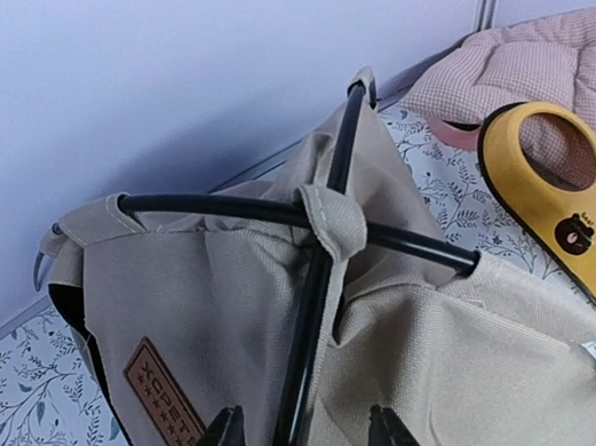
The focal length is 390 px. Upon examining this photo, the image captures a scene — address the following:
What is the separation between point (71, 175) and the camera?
1.362ft

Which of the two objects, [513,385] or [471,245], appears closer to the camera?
[513,385]

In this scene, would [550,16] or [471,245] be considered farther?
[550,16]

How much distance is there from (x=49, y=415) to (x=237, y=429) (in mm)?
455

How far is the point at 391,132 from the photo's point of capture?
61.0 centimetres

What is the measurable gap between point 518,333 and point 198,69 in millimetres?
437

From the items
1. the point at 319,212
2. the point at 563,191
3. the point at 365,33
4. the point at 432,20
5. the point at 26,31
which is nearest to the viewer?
the point at 319,212

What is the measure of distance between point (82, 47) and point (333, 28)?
342 mm

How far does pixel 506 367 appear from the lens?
0.390 ft

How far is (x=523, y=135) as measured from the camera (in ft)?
1.616

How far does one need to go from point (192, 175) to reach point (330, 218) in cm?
46.0

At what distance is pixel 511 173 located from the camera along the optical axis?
17.02 inches

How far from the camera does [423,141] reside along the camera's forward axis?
0.591 meters

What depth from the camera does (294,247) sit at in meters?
0.123

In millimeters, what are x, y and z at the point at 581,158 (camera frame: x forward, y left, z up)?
(453, -407, 95)

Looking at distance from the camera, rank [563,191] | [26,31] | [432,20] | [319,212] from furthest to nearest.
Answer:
[432,20] > [563,191] > [26,31] > [319,212]

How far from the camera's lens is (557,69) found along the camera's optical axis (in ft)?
1.628

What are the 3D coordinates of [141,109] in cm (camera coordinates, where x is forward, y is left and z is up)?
(42.4, 18.6, 13.5)

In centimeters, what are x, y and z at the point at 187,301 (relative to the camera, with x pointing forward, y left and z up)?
(14.4, 4.3, -3.0)

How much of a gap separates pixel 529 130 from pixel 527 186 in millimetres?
127

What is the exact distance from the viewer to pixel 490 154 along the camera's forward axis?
1.529ft

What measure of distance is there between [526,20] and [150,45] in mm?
703

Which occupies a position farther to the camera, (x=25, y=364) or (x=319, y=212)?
(x=25, y=364)
